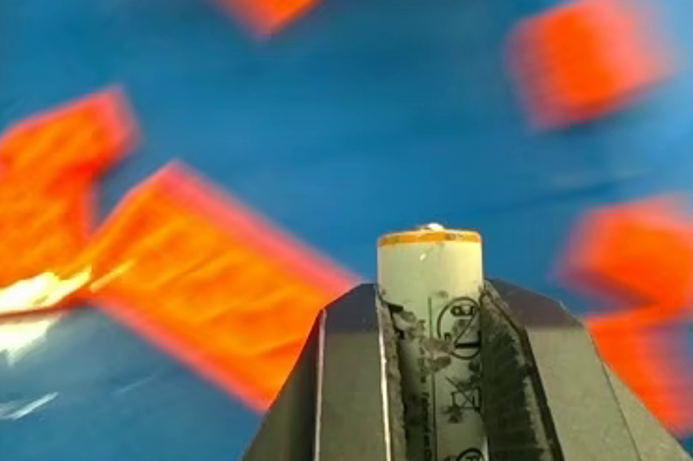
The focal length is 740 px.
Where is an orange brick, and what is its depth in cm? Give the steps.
Location: (208, 280)
Endpoints: (166, 348), (253, 215)
Size in pixels = √((253 - 166)² + (348 - 215)²) = 159 px
Real size ≈ 3.7 cm
Distance from the camera = focal length × real size / size in pixels = 740 × 3.7 / 159 = 17.2 cm
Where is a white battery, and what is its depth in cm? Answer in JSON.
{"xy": [428, 265], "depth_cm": 9.5}
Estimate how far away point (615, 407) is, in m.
0.07
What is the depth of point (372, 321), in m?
0.08
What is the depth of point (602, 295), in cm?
17.8
